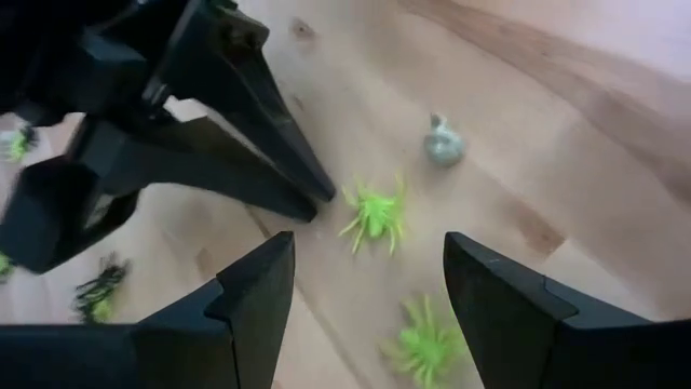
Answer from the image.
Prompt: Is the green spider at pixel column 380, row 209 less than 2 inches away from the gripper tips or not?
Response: Yes.

